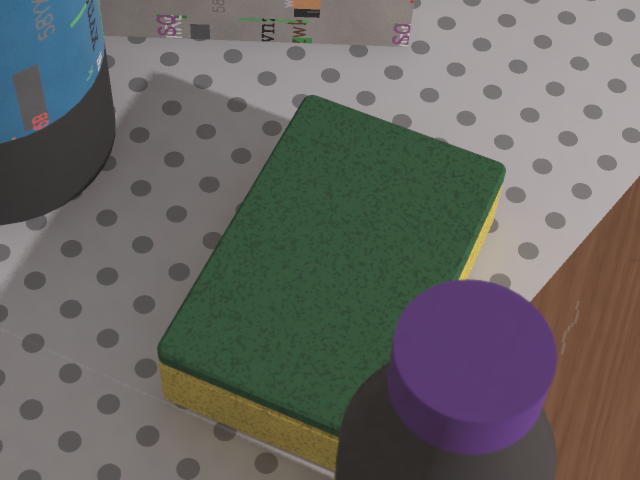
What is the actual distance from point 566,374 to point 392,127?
0.092 m

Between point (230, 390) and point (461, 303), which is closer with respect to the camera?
point (461, 303)

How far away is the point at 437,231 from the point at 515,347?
146 mm

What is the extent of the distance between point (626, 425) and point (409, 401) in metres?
0.165

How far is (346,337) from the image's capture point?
363 millimetres

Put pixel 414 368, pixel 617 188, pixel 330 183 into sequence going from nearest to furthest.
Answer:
1. pixel 414 368
2. pixel 330 183
3. pixel 617 188

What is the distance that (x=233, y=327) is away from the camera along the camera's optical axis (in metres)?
0.364

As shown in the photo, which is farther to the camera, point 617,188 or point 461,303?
point 617,188

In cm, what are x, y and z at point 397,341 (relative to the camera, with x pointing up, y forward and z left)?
(-1.9, 24.0, -1.4)

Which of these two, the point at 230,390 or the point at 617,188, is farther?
the point at 617,188

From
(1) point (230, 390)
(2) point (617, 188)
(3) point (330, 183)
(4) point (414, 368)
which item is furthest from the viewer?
(2) point (617, 188)

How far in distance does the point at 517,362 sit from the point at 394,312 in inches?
5.15

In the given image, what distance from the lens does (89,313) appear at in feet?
1.303

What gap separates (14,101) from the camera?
14.57 inches

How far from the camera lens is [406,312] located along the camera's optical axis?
9.58 inches

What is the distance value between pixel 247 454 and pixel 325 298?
0.050 meters

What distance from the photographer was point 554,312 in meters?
0.404

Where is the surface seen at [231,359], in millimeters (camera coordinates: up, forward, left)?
(-33, 358, 24)

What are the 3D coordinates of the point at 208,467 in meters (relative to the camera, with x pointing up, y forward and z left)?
(-0.064, 0.370, 0.031)

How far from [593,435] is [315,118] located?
4.99 inches

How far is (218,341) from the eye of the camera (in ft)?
1.184

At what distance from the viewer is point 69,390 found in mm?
382

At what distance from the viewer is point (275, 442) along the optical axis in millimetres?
371
